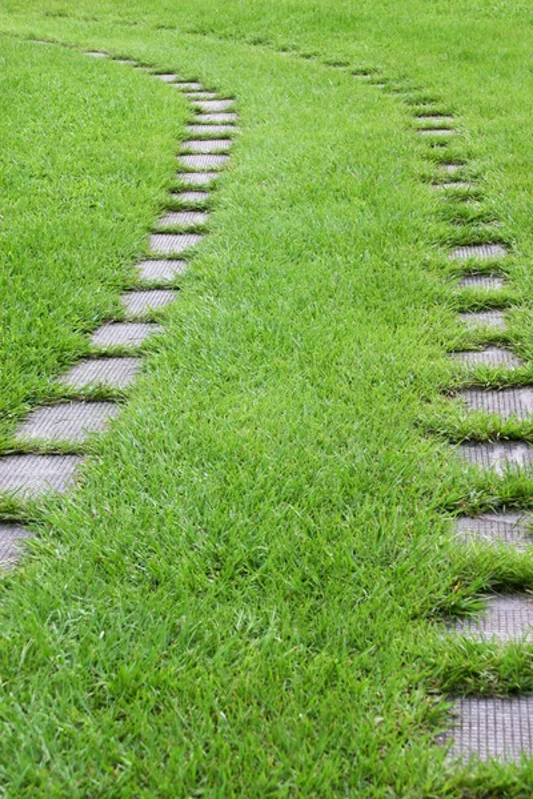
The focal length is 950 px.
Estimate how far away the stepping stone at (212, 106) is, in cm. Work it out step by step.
Edge pixels: (191, 104), (233, 101)
True size ≈ 26.9 cm
Apparent size = √((233 - 191)² + (104 - 101)²) = 42 px
Distance from the camera = focal length · true size / apparent size = 950 · 26.9 / 42 = 608.5 cm
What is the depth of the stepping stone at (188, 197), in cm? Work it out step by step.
Edge pixels: (172, 197), (208, 197)
True size ≈ 16.5 cm
Apparent size = 208 - 172 = 36 px
Distance from the camera = focal length · true size / apparent size = 950 · 16.5 / 36 = 435.4 cm
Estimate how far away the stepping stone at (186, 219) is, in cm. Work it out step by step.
Edge pixels: (159, 219), (207, 219)
True size ≈ 20.9 cm
Apparent size = 207 - 159 = 48 px
Distance from the camera = focal length · true size / apparent size = 950 · 20.9 / 48 = 413.6 cm
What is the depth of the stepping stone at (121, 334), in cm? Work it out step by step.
Edge pixels: (92, 335), (157, 331)
True size ≈ 21.0 cm
Apparent size = √((157 - 92)² + (335 - 331)²) = 65 px
Distance from the camera = focal length · true size / apparent size = 950 · 21.0 / 65 = 306.9 cm
